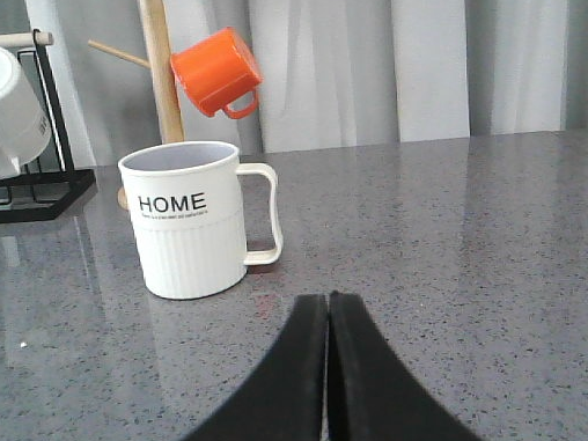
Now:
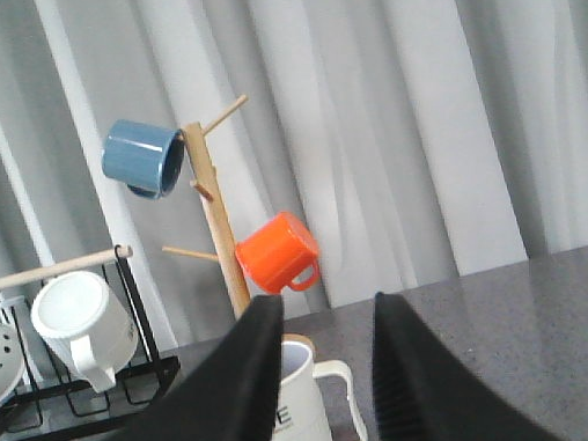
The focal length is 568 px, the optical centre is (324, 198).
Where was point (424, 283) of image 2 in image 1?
[363, 143]
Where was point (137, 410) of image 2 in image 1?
[41, 206]
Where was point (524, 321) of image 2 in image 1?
[457, 181]
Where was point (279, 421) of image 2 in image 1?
[193, 206]
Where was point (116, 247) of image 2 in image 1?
[34, 31]
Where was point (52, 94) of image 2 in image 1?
out of view
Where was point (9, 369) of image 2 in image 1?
out of view
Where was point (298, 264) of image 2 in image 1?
[237, 87]
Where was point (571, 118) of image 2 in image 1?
out of view
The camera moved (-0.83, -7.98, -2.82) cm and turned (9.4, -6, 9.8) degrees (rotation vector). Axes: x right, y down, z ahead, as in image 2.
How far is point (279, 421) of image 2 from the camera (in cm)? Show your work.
Same point in image 1: (193, 206)
Lens distortion: small
With the camera's turn undone = (193, 206) rotated by (-9.4, 6, -9.8) degrees = (264, 316)
Disparity in y = 316 − 421 = -105 px
Pixels from centre = 316 − 198 = 118 px
Depth = (focal length × move down − pixels from centre × move ahead) / disparity = (568 × (-7.98) − 118 × (-2.82)) / (-105) = (-4532.64 − (-332.76)) / (-105) = -4199.88 / (-105) = 40.0 cm
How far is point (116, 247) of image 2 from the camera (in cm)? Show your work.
Same point in image 1: (34, 31)
Lens distortion: small
With the camera's turn undone = (34, 31) rotated by (-9.4, 6, -9.8) degrees = (97, 176)
Disparity in y = 176 − 247 = -71 px
Pixels from centre = 176 − 198 = -22 px
Depth = (focal length × move down − pixels from centre × move ahead) / disparity = (568 × (-7.98) − (-22) × (-2.82)) / (-71) = (-4532.64 − 62.04) / (-71) = -4594.68 / (-71) = 64.7 cm
